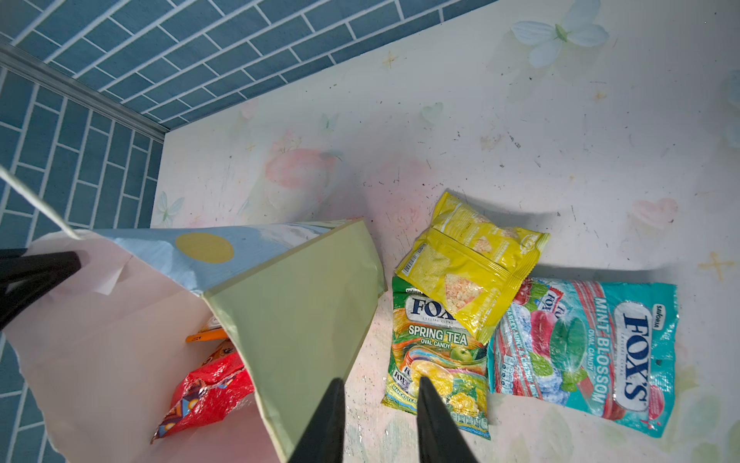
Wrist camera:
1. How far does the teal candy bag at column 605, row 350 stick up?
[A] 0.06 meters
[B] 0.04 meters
[B] 0.04 meters
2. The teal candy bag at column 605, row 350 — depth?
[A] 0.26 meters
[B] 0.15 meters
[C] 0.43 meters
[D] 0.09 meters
[A] 0.26 meters
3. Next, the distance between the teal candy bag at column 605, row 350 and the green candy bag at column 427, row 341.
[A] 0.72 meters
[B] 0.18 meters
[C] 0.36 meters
[B] 0.18 meters
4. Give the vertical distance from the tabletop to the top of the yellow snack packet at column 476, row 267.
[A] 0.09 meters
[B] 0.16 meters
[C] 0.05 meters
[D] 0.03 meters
[C] 0.05 meters
